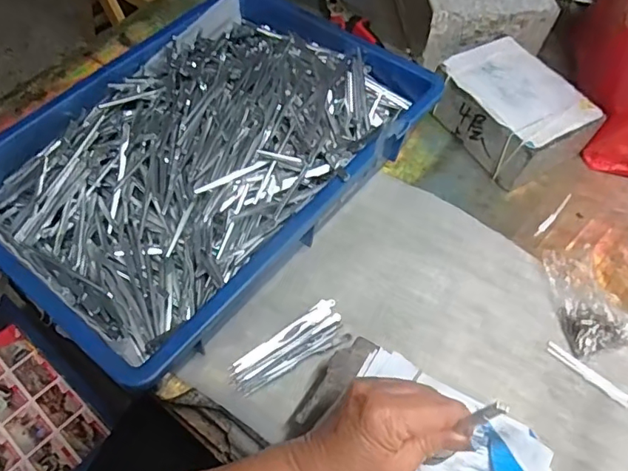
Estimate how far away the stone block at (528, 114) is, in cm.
56.5
